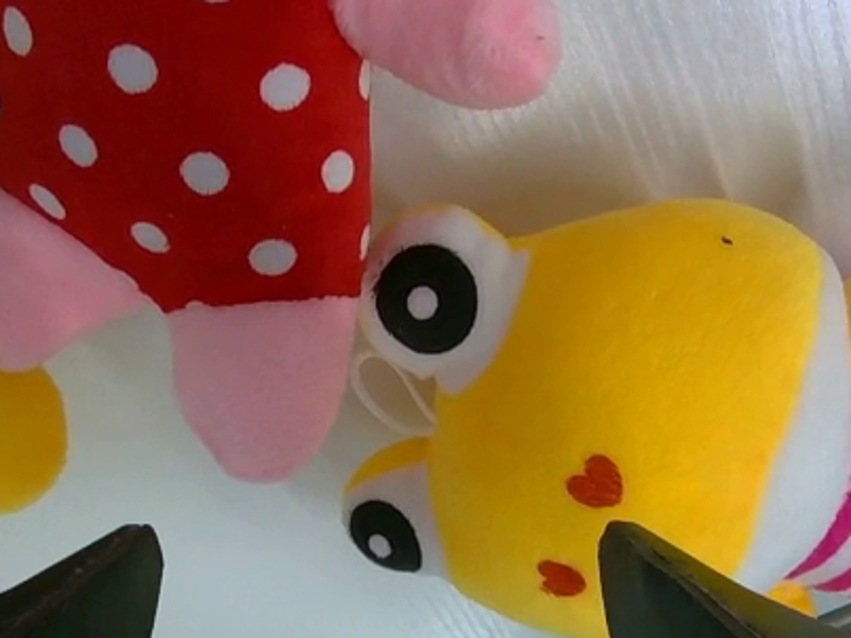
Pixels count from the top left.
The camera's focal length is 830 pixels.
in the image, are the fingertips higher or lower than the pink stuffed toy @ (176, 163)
The fingertips are lower in the image.
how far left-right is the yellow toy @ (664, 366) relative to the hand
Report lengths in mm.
To be in line with the yellow toy @ (664, 366), the fingertips should slide 56 millimetres to the right.
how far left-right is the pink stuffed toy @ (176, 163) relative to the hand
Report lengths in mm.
To be in line with the pink stuffed toy @ (176, 163), the fingertips should slide 35 millimetres to the left.
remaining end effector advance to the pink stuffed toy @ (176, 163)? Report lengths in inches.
Looking down the gripper's axis, the fingertips are behind the pink stuffed toy @ (176, 163) by 1.8 inches.
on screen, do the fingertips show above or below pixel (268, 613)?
In the photo, the fingertips are above pixel (268, 613).
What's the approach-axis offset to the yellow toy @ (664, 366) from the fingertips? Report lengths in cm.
The forward offset of the yellow toy @ (664, 366) from the gripper's fingertips along the approach axis is 3.4 centimetres.
